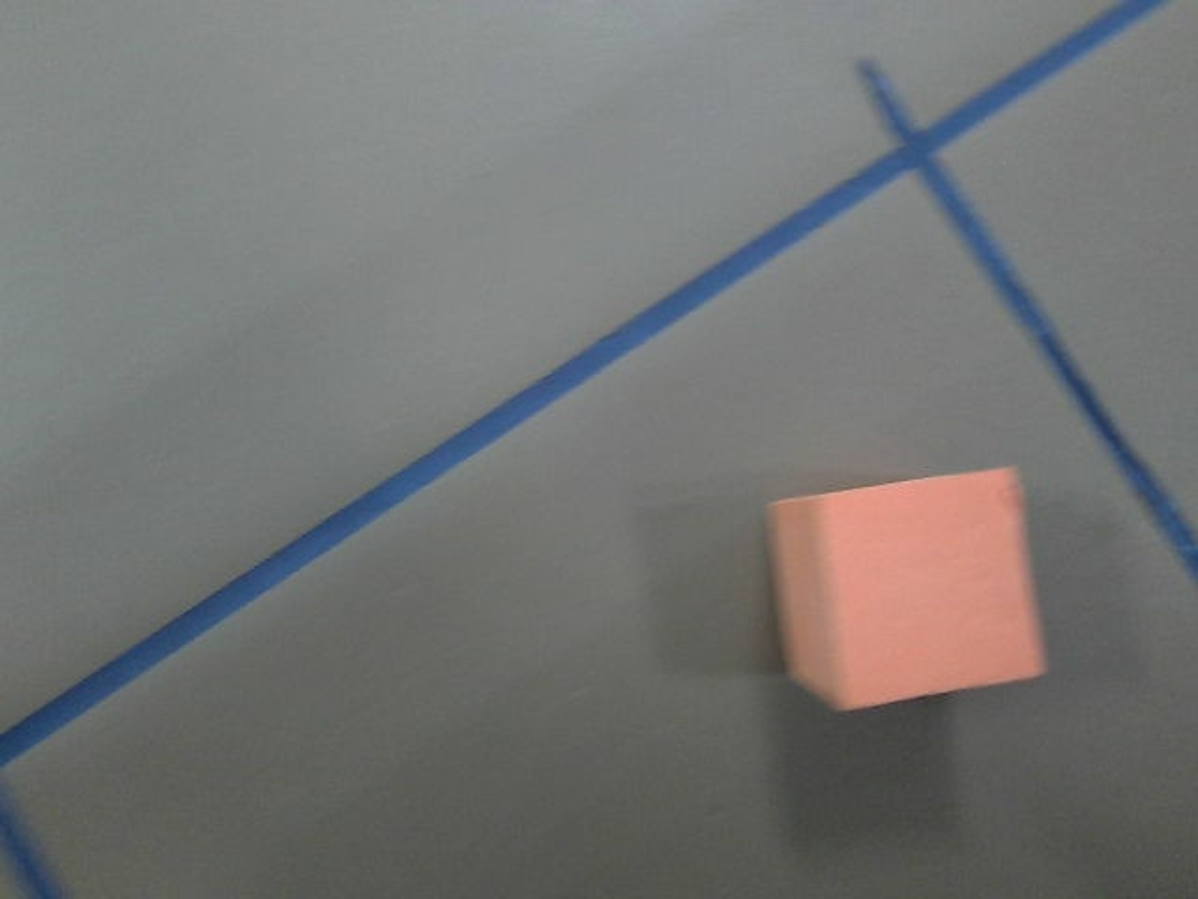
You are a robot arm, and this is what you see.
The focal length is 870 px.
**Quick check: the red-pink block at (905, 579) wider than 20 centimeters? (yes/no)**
no

